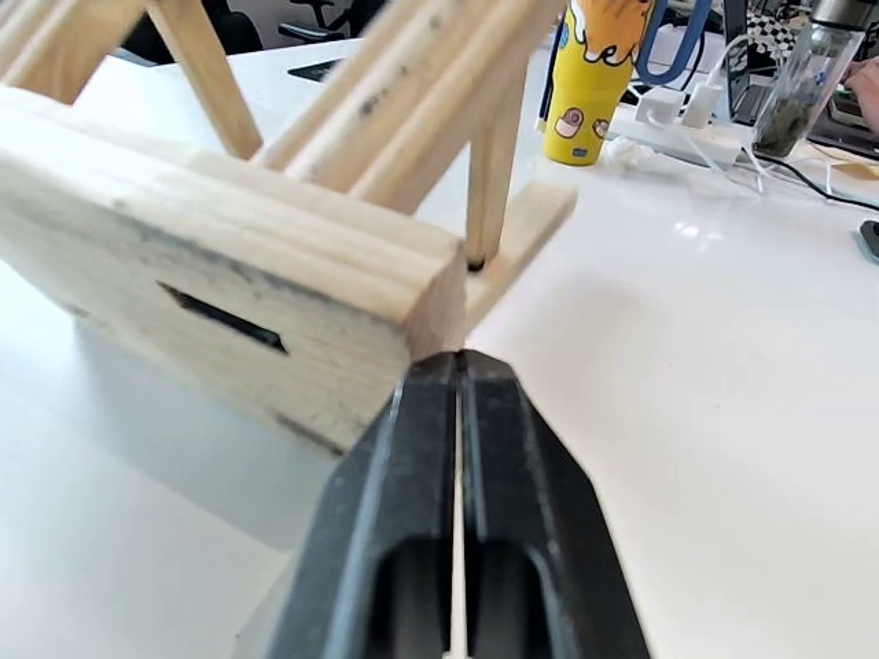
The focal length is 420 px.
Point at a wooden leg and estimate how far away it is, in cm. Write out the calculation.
Location: (190, 54)
Endpoints: (191, 85), (226, 64)
Apparent span = sqrt((226 - 191)^2 + (85 - 64)^2) = 41 px
Physical span ≈ 2.1 cm
Depth = focal length * physical span / apparent span = 420 * 2.1 / 41 = 21.5 cm
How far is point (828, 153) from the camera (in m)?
0.578
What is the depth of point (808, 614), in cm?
16.0
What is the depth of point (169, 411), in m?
0.198
